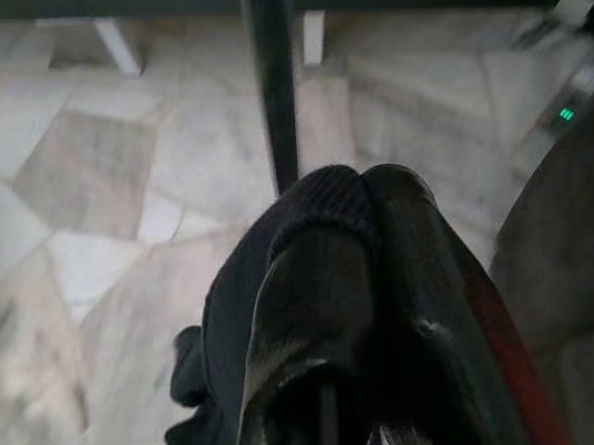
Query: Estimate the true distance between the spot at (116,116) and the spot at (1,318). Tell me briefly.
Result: Straight line: 43.4 cm.
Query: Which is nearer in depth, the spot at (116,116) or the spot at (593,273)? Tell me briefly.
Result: The spot at (593,273) is closer.
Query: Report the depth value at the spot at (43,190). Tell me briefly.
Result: That's 87.0 cm.
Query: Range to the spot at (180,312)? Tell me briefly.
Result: About 76.3 cm.
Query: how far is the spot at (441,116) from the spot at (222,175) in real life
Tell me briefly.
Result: I get 44.2 cm.
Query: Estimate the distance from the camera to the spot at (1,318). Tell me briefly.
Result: It's 77.8 cm away.
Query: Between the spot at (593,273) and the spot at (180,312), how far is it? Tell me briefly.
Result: The distance is about 59.2 cm.
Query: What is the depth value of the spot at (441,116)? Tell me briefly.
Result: It's roughly 87.7 cm from the lens.
